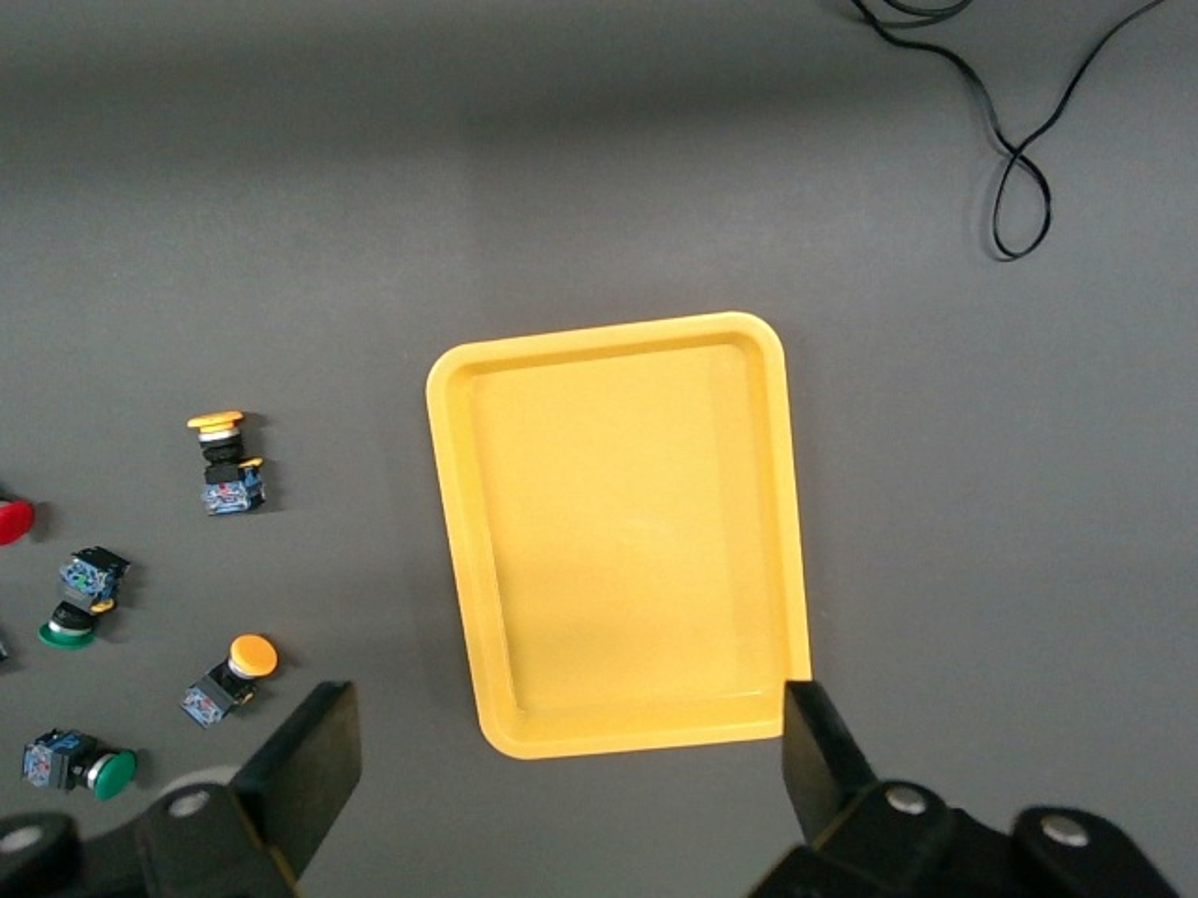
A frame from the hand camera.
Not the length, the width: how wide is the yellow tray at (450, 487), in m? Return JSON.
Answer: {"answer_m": 0.266}
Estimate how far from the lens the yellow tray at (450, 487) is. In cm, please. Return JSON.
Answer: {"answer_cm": 55.4}
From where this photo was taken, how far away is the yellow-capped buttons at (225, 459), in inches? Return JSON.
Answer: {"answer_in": 22.3}
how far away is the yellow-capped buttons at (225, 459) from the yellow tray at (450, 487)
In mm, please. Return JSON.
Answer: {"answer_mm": 182}
